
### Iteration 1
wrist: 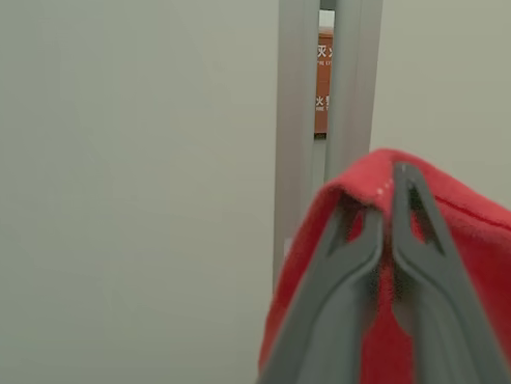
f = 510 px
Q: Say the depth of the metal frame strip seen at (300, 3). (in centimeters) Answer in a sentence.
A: The depth of the metal frame strip seen at (300, 3) is 37.8 cm.

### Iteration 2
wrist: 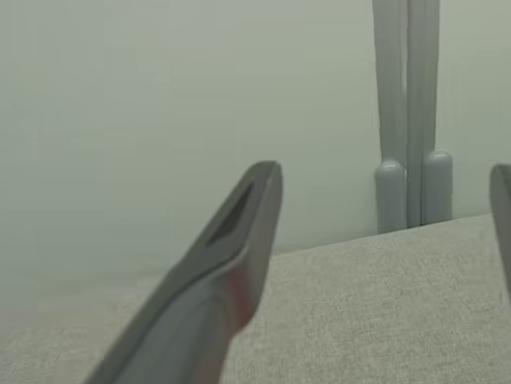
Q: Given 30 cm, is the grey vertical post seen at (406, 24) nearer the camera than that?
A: No
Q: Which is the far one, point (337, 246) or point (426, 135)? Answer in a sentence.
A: Of the two, point (337, 246) and point (426, 135), the farther is point (426, 135).

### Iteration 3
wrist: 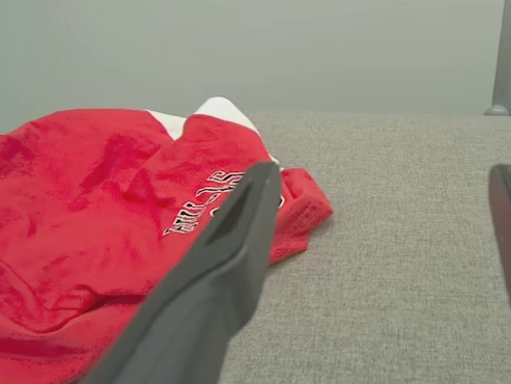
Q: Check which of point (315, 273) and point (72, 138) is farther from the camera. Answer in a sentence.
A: Of the two, point (315, 273) and point (72, 138), the farther is point (72, 138).
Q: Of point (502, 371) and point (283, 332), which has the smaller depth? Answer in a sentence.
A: The nearer to the camera, of point (502, 371) and point (283, 332), is point (502, 371).
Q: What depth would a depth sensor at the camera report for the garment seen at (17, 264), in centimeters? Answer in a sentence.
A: The z-distance from the camera to the garment seen at (17, 264) is 28.0 cm.
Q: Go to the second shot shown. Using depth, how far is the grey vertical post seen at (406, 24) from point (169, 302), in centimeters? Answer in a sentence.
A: The distance from the grey vertical post seen at (406, 24) to point (169, 302) is 54.2 cm.
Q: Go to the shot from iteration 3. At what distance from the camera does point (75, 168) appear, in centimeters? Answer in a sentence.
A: The photo places point (75, 168) at a depth of 37.6 cm.
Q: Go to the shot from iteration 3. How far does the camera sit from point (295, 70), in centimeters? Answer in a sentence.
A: Judging by eye, point (295, 70) is 76.4 cm from the camera.
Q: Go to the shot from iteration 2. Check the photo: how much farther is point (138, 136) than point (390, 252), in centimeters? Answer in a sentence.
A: Behind point (390, 252), at a greater camera distance, sits point (138, 136), by 26.3 cm.
